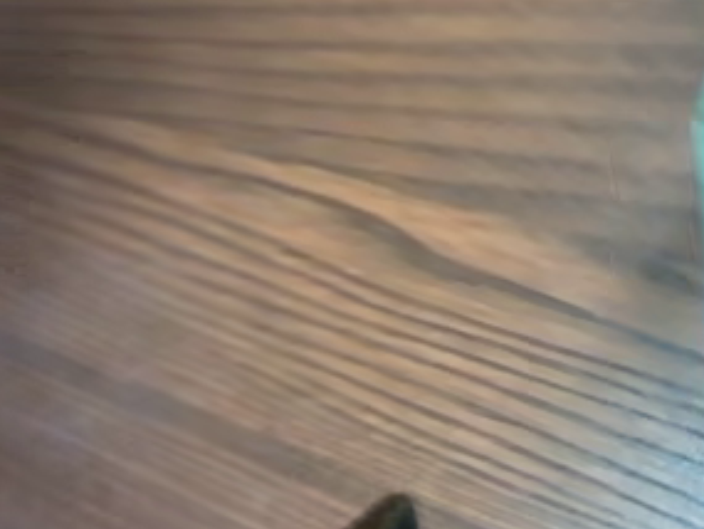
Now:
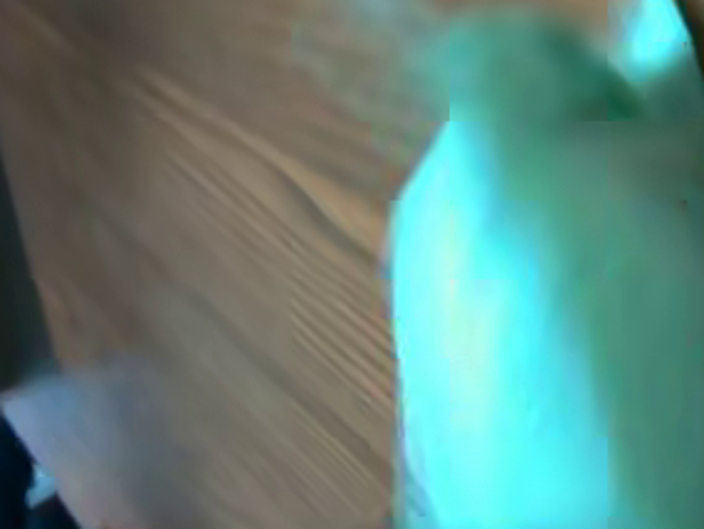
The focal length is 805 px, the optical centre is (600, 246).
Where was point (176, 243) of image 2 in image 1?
[118, 333]
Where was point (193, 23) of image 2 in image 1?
[199, 43]
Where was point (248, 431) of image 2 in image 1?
out of view
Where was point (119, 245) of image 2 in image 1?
out of view
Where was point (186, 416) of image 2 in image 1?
out of view
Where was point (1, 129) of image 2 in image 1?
out of view
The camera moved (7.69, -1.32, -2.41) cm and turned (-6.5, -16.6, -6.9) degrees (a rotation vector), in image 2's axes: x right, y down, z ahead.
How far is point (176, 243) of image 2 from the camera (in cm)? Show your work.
Same point in image 1: (118, 333)
Lens distortion: small
Corrected for the turn = (118, 333) rotated by (6.5, 16.6, 6.9) degrees = (394, 198)
Shift in x = 394 − 176 = 218 px
Pixels from centre = 394 − 600 = -206 px
Depth = (focal length × move right − pixels from centre × move ahead) ÷ shift = (805 × 7.69 − (-206) × (-2.41)) ÷ 218 = (6190.45 − 496.46) ÷ 218 = 5693.99 ÷ 218 = 26.1 cm
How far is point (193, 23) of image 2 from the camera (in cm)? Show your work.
Same point in image 1: (199, 43)
Lens distortion: small
Corrected for the turn = (199, 43) rotated by (6.5, 16.6, 6.9) degrees = (481, -66)
Shift in x = 481 − 193 = 288 px
Pixels from centre = 481 − 600 = -119 px
Depth = (focal length × move right − pixels from centre × move ahead) ÷ shift = (805 × 7.69 − (-119) × (-2.41)) ÷ 288 = (6190.45 − 286.79) ÷ 288 = 5903.66 ÷ 288 = 20.5 cm
